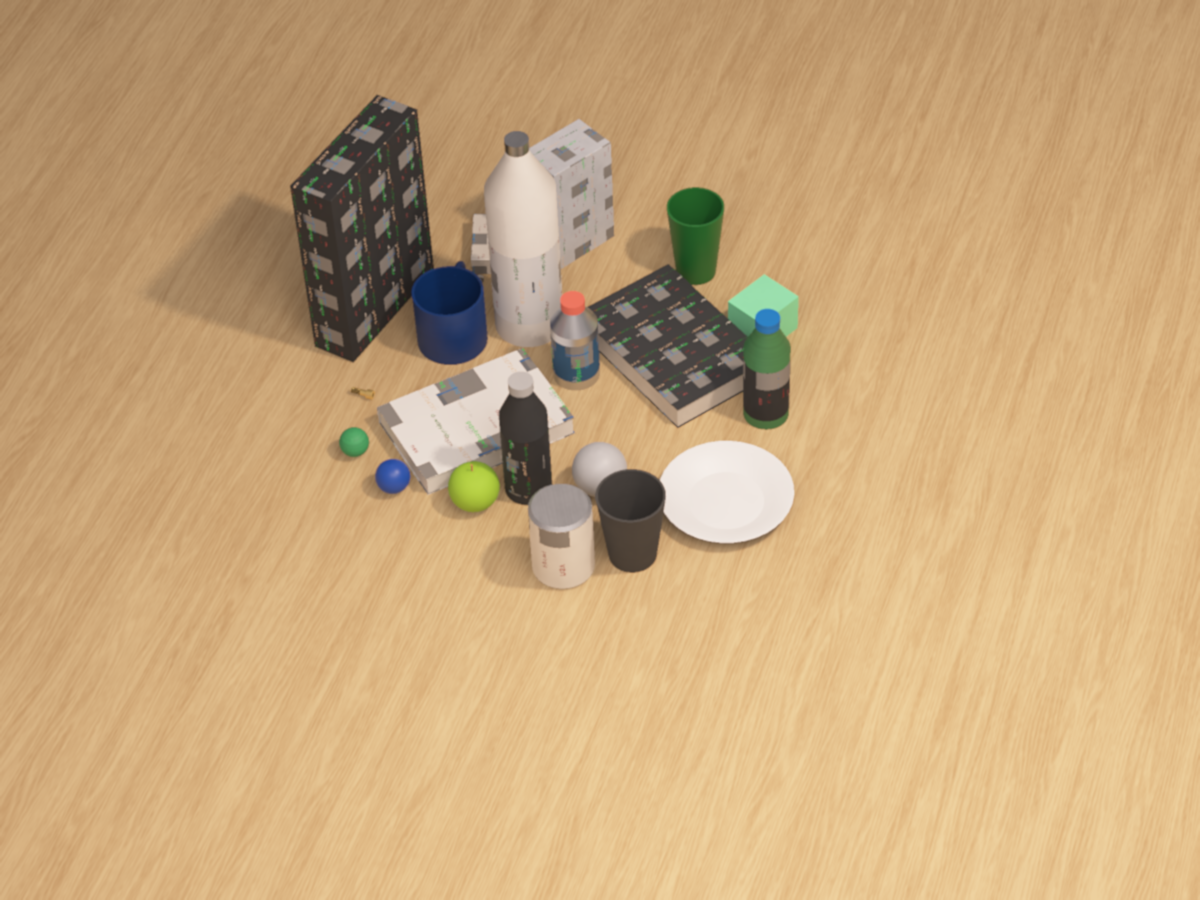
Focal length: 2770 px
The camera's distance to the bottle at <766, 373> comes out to 3.33 meters.
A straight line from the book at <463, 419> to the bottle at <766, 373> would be 0.38 meters long.
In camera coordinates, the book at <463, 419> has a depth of 3.40 meters.
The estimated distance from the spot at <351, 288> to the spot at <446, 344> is 0.14 meters.
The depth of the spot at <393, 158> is 3.40 meters.
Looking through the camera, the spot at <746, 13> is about 3.95 meters away.
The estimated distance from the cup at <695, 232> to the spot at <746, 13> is 0.58 meters.
